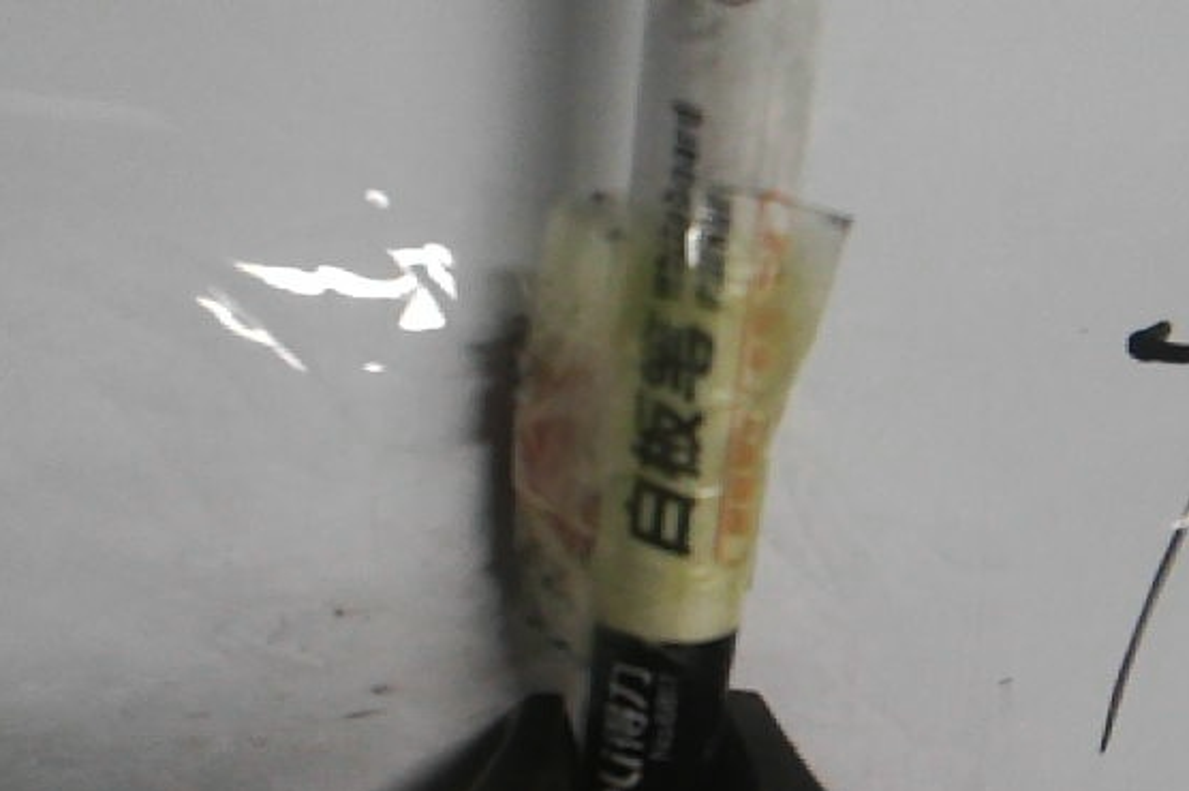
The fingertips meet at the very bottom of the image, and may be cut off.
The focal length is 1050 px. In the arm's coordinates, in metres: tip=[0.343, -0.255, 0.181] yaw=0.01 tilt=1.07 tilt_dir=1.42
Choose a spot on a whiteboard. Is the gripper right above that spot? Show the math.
Whiteboard: pixel (232, 599)
Going straight down, the gripper lands at: (641, 770)
Gap right in the picture ≈ -0.044 m
Gap up in the picture ≈ 0.002 m
Picture right, in the arm's axes = (cos(yaw), sin(yaw)) = (cos(0.01), sin(0.01)) = (1.000, 0.010)
Picture up, in the arm's axes = (-sin(yaw), cos(yaw)) = (-0.010, 1.000)
Move = gap right × picture right + gap up × picture up = -0.044 × (1.000, 0.010) + 0.002 × (-0.010, 1.000) = (-0.044, 0.002) m
Goal = tip + move = (0.343, -0.255) + (-0.044, 0.002) = (0.299, -0.253) m
Distance to move = √((-0.044)² + 0.002²) = 0.044 m
Lined up (within 0.02 m)? 0.044 ≥ 0.02, so no
